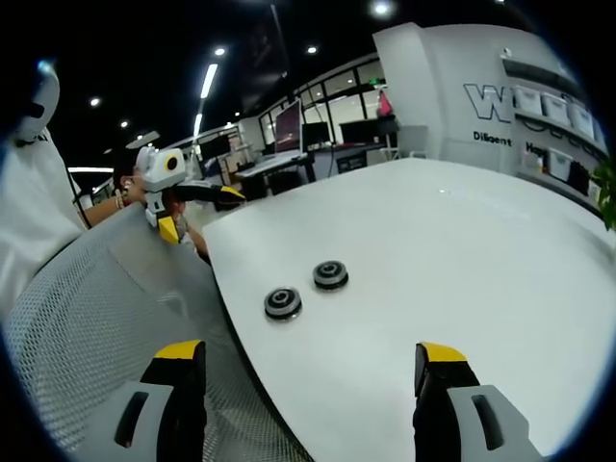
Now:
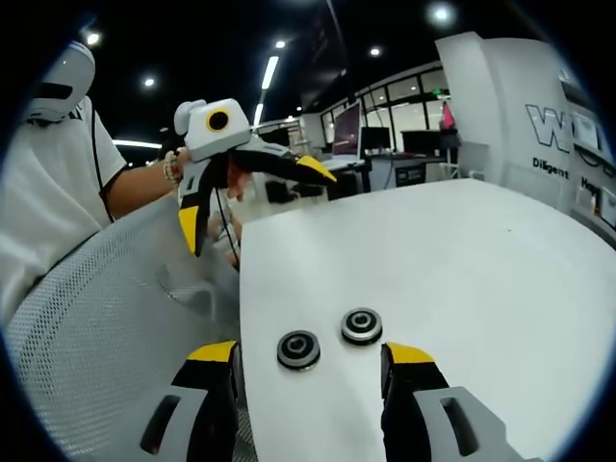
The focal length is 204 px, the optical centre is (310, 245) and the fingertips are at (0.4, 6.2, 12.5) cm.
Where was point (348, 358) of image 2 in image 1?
[324, 301]
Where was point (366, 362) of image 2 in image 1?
[340, 300]
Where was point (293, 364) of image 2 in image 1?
[279, 313]
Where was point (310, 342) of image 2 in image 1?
[291, 293]
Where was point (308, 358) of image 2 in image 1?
[291, 306]
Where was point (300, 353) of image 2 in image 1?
[284, 303]
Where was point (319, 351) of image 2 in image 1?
[300, 300]
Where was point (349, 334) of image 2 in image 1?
[321, 280]
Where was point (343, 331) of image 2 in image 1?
[315, 279]
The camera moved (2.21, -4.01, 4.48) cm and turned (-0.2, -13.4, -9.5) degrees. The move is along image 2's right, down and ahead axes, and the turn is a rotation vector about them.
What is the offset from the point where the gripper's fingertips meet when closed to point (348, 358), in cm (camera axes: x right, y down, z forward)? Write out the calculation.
Same point in image 1: (324, 301)
Lens distortion: too large to triangulate
Estimated depth ≈ 17.4 cm
Right of the camera ≈ 3.7 cm
Down from the camera ≈ 11.0 cm
Offset = (right, down, depth) − fingertips = (3.7, 11.0, 17.4) − (0.4, 6.2, 12.5) = (3.3, 4.8, 4.9) cm
Between the fingers? no
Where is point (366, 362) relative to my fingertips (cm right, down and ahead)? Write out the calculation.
Same point in image 1: (340, 300)
Lens distortion: too large to triangulate
Estimated depth ≈ 16.6 cm
Right of the camera ≈ 5.3 cm
Down from the camera ≈ 11.1 cm
Offset = (right, down, depth) − fingertips = (5.3, 11.1, 16.6) − (0.4, 6.2, 12.5) = (4.9, 4.9, 4.1) cm
Between the fingers? no
